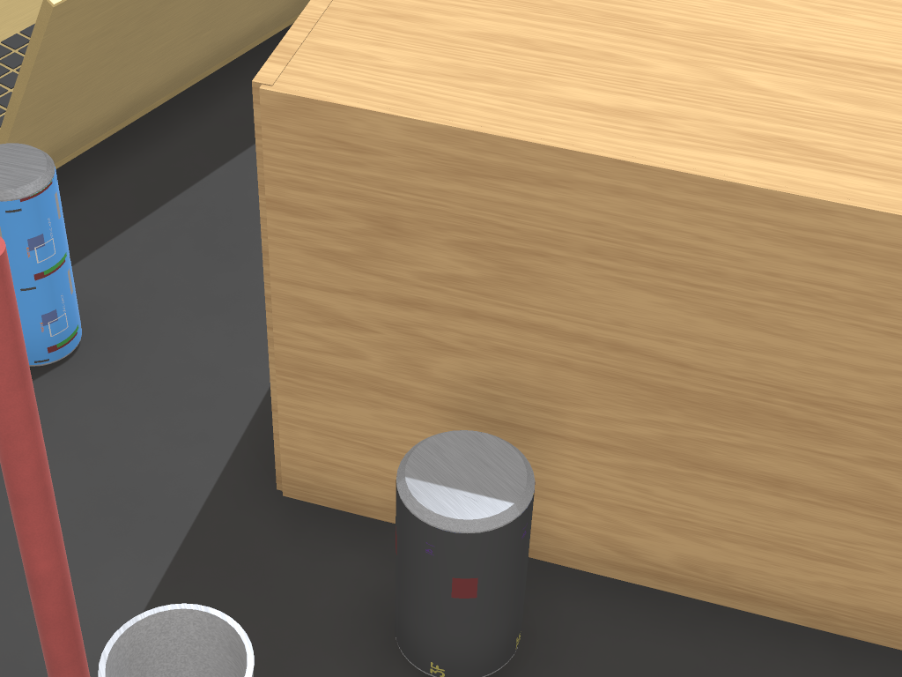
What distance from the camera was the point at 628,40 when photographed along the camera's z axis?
0.780 m

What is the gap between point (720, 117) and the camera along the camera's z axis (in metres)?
0.733

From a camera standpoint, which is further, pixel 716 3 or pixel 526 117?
pixel 716 3

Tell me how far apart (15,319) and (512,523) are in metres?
0.253

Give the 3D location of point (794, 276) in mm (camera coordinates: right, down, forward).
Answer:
(152, -27, 719)

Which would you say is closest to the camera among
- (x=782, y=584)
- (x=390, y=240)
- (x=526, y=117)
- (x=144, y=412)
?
(x=526, y=117)

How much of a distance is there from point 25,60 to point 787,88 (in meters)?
0.469

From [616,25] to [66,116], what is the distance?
44.5 centimetres

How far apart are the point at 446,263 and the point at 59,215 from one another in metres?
0.282

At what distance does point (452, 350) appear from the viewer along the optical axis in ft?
2.657

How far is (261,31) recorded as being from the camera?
1256 mm

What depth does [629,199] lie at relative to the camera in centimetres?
71.9

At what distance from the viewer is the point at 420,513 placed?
0.756 metres

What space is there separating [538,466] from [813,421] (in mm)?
149

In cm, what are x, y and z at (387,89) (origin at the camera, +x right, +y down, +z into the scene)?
(-2.9, -11.3, 74.2)

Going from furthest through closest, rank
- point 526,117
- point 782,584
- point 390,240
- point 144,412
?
point 144,412, point 782,584, point 390,240, point 526,117

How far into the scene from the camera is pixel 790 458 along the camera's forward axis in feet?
2.592

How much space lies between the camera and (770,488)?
0.807 meters

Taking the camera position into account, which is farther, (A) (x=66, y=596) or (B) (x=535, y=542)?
(B) (x=535, y=542)

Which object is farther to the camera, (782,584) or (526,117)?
(782,584)

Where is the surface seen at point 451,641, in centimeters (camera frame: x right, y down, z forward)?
(0.0, 15.0, 80.4)

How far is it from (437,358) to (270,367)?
0.099m

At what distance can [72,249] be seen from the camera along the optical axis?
108.0cm
